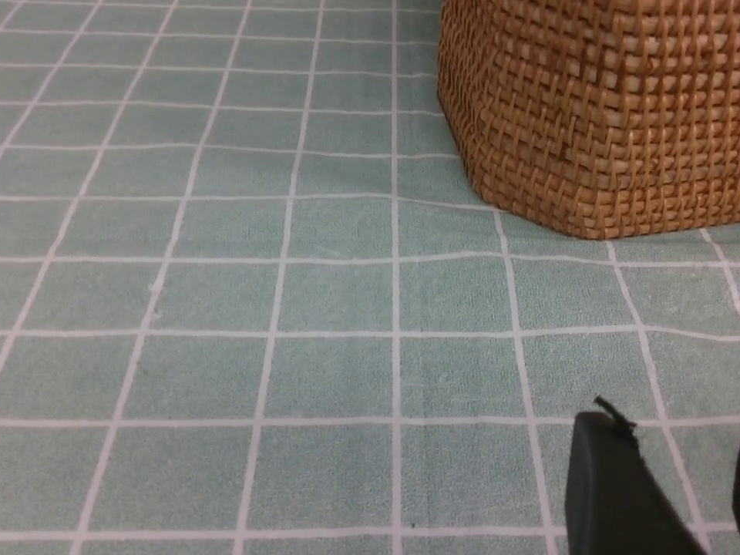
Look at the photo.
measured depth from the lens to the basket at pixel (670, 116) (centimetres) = 27.2
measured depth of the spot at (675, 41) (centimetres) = 25.1
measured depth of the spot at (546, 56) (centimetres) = 27.3
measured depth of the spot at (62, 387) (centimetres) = 25.8
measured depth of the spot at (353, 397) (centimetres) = 25.2
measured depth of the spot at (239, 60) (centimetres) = 42.9
